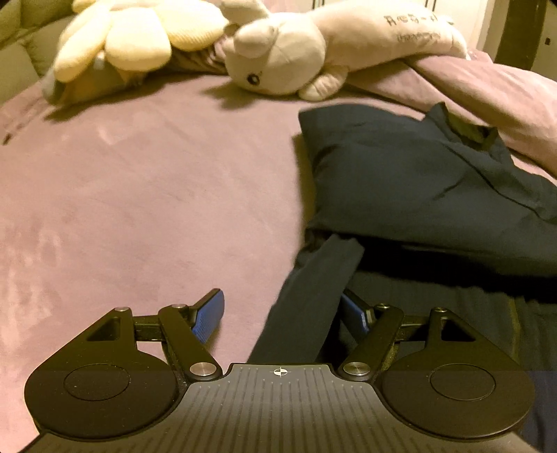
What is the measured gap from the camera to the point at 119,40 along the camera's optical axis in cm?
34.5

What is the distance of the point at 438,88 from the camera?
0.421 meters

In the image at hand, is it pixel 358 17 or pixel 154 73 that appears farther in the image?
pixel 154 73

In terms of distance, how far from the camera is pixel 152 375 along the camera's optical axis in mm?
55

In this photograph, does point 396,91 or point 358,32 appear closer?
point 358,32

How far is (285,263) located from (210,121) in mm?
275

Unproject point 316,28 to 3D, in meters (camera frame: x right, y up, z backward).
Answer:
(0.067, 0.362, -0.361)

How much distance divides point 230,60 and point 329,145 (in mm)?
293

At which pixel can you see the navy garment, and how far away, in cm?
(418,181), 20.5 cm

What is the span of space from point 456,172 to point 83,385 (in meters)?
0.306

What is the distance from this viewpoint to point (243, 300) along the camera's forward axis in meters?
0.194

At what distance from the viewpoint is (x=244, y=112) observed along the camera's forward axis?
0.391 meters

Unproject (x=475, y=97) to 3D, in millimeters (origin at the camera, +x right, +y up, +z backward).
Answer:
(414, 280, -377)

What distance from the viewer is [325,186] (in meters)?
0.216

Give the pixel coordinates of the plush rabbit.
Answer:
(306, 52)

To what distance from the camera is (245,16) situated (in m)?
0.327

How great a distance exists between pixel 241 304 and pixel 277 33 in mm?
410

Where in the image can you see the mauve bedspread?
(139, 195)

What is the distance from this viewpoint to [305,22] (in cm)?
35.7

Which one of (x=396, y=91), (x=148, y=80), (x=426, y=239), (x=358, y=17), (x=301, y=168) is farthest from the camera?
(x=148, y=80)
